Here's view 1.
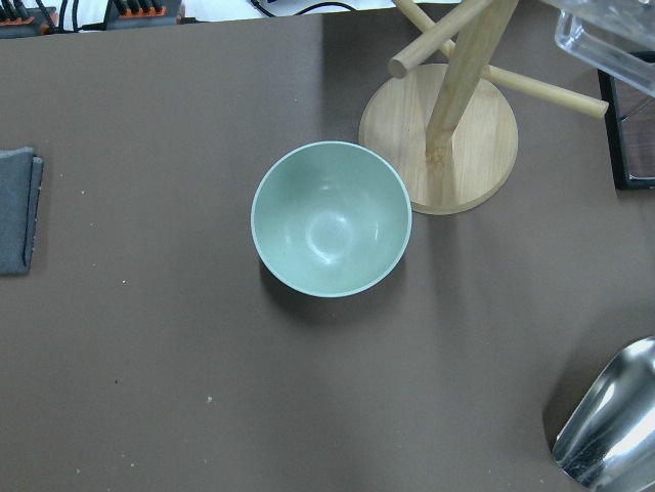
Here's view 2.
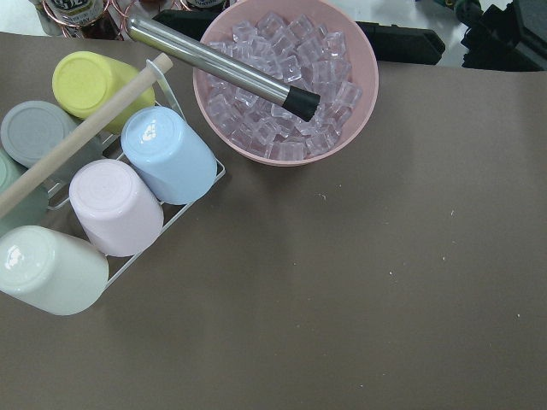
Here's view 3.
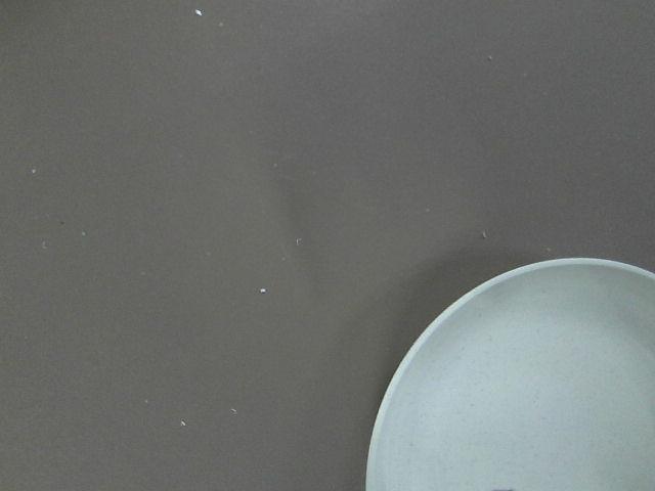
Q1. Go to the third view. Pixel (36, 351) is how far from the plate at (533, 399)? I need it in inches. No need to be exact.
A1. about 9in

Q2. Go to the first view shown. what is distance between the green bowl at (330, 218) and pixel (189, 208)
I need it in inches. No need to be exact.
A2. about 5in

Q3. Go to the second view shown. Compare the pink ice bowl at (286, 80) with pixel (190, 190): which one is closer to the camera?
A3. pixel (190, 190)

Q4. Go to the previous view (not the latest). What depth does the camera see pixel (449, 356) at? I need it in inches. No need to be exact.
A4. about 19in

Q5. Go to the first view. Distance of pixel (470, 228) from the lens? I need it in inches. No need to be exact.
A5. about 17in

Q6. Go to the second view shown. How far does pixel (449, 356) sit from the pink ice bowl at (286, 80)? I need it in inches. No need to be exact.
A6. about 15in

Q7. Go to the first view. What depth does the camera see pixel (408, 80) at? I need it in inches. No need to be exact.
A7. about 18in

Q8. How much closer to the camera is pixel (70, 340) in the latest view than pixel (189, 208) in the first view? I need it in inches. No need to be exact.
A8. 10in

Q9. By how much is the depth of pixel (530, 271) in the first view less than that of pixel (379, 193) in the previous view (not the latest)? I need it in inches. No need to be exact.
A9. 3in

